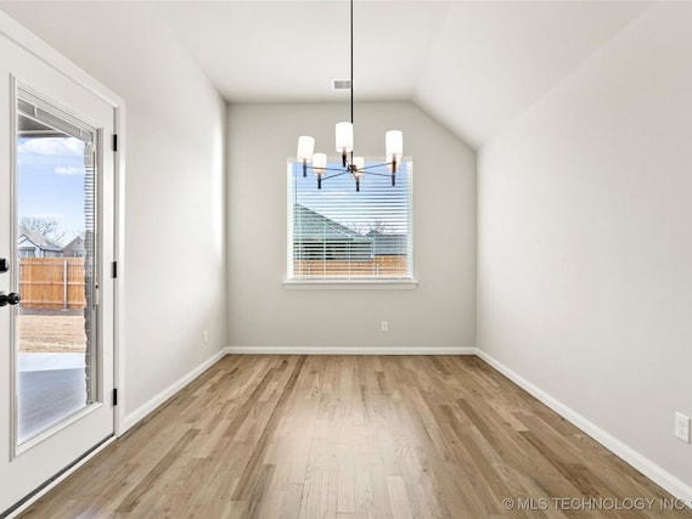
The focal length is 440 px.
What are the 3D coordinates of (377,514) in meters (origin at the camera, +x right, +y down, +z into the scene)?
(0.14, 1.11, 1.92)

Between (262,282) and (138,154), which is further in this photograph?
(262,282)

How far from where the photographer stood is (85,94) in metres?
2.47

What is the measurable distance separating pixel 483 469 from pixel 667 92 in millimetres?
2110

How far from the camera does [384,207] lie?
537 cm

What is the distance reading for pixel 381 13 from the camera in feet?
11.5

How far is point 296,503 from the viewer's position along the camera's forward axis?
6.57ft

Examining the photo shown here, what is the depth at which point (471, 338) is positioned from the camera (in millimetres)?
5286

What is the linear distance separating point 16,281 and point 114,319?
0.81 m

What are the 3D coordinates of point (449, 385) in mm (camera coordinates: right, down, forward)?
(917, 1124, 3948)

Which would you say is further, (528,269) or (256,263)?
(256,263)

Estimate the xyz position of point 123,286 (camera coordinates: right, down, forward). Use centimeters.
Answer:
(-143, 17, 282)

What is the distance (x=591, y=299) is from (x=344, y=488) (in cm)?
193

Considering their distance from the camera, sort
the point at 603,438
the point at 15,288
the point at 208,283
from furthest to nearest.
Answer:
the point at 208,283, the point at 603,438, the point at 15,288

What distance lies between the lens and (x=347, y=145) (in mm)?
3089

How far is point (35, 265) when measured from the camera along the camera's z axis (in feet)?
6.90

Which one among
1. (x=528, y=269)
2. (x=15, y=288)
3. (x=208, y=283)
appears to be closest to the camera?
(x=15, y=288)

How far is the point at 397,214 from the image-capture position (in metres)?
5.37

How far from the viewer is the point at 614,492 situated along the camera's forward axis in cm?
213

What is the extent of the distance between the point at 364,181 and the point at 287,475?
12.4 ft

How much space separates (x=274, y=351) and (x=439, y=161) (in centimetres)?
301

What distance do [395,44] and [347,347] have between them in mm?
3275
